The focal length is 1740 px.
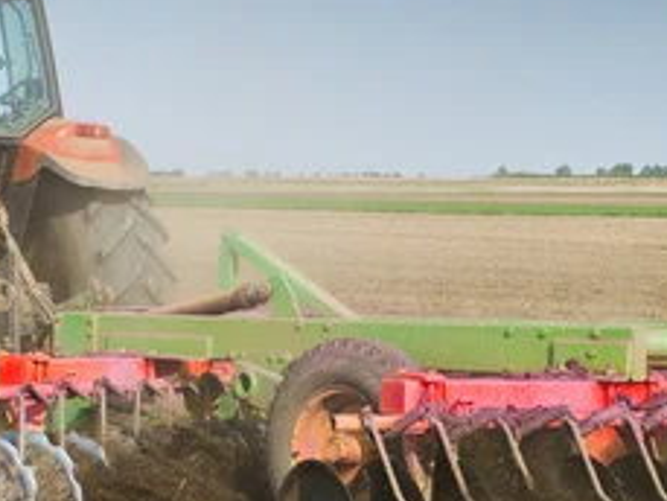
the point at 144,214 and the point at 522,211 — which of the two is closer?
the point at 144,214

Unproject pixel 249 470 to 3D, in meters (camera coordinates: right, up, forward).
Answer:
(-0.31, -0.81, 6.41)

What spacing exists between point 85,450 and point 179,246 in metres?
16.9

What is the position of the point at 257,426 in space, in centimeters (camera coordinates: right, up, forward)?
(-29, -67, 659)

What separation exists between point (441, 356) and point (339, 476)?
41.0 inches

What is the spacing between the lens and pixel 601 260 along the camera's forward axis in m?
25.0

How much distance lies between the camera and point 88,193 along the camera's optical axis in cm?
825

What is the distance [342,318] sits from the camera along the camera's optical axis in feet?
20.8

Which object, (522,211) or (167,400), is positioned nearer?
(167,400)

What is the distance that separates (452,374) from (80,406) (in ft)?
5.19

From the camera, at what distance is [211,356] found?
6650mm

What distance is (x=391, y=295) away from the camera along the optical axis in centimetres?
1923

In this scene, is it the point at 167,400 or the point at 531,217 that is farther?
the point at 531,217

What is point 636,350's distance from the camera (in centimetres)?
524

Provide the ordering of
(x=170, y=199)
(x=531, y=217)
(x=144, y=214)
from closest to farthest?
(x=144, y=214) → (x=170, y=199) → (x=531, y=217)

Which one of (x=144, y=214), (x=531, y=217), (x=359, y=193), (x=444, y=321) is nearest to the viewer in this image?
(x=444, y=321)

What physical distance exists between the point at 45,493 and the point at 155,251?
9.30 ft

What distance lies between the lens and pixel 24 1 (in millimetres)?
8573

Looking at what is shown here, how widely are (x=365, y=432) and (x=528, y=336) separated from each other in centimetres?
92

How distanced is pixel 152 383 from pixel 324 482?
192 cm

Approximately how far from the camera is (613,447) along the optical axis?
4865 mm

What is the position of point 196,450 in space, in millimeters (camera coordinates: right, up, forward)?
(-506, -739, 6466)

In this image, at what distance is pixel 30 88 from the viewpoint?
8.54 metres
